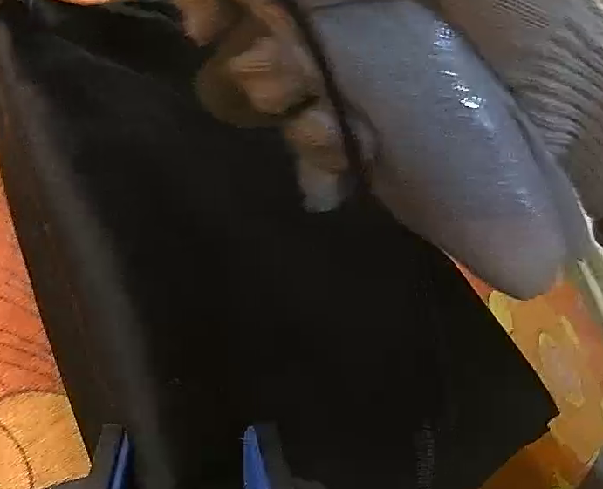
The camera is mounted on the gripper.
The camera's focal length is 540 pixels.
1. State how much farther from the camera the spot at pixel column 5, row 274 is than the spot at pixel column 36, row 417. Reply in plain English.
0.8 inches.
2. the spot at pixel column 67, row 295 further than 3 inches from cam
yep
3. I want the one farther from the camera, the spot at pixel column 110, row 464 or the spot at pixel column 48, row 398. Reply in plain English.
The spot at pixel column 48, row 398 is deeper.
